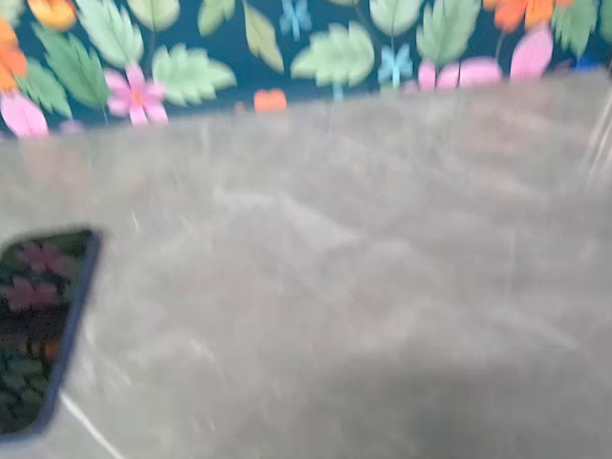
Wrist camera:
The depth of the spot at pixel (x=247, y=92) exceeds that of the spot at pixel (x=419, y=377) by 22.1 cm.
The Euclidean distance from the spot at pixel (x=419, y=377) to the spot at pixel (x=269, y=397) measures 8.1 cm.
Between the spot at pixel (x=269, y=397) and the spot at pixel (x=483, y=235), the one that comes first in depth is the spot at pixel (x=269, y=397).
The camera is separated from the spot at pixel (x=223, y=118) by 43.4 cm.
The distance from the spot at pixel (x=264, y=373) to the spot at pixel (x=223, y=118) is 25.7 cm.
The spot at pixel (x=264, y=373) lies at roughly 25.1 cm from the camera.
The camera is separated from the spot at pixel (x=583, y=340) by 24.1 cm.
